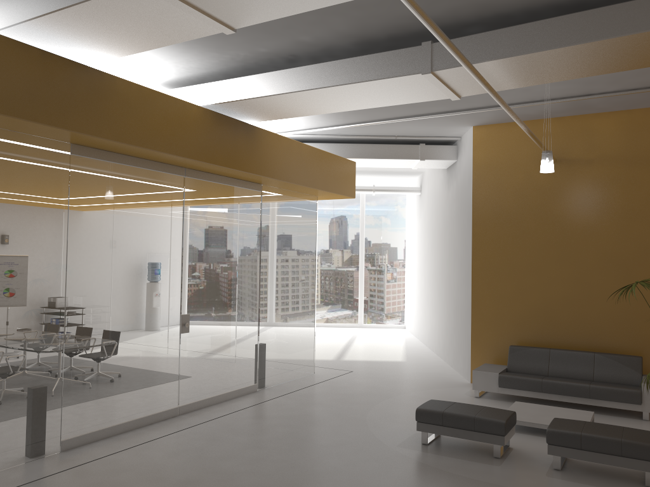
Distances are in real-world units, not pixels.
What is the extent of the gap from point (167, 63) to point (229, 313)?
3.58m

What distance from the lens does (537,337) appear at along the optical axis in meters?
9.25

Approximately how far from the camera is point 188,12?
15.2 feet

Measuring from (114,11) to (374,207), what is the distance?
13721 millimetres

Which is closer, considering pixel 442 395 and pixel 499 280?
pixel 442 395

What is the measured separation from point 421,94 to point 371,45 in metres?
0.80

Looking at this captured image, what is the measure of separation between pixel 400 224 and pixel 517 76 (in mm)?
12138

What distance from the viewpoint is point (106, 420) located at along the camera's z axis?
644 cm

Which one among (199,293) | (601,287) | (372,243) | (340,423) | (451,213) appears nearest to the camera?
(340,423)

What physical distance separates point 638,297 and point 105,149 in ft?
25.6

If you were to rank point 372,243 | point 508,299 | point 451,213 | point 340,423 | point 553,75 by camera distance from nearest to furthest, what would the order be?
point 553,75, point 340,423, point 508,299, point 451,213, point 372,243

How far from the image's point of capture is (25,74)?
5.09 m

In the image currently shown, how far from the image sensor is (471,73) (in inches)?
198

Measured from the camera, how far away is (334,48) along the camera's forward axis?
6.44m

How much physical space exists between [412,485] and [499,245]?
5.38m

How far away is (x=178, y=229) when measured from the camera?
24.4ft

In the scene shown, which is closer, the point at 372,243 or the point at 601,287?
the point at 601,287

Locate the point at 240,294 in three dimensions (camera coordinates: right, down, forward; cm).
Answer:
(-128, 78, 855)

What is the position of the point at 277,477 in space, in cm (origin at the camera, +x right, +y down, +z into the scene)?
(-46, 222, 535)

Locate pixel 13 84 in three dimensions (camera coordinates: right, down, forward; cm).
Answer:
(-277, -141, 499)

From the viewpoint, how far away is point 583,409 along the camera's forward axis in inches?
318

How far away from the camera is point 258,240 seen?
8.94 meters

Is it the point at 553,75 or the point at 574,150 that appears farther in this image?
the point at 574,150
